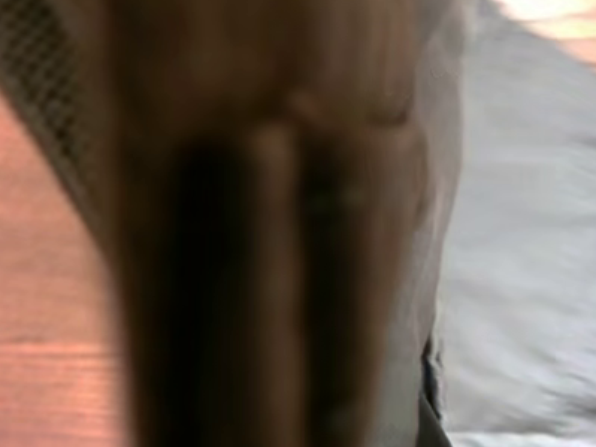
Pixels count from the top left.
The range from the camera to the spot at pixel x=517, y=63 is 27.7 cm.
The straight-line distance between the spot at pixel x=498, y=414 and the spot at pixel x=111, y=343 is 29.3 cm.
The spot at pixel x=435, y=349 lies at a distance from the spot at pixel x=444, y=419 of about 6.5 cm.
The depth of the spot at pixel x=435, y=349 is 34.6 cm.
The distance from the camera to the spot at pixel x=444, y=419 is 36.6 cm.
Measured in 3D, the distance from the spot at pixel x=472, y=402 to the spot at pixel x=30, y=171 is 34.5 cm.
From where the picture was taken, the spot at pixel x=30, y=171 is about 32.5 cm away.
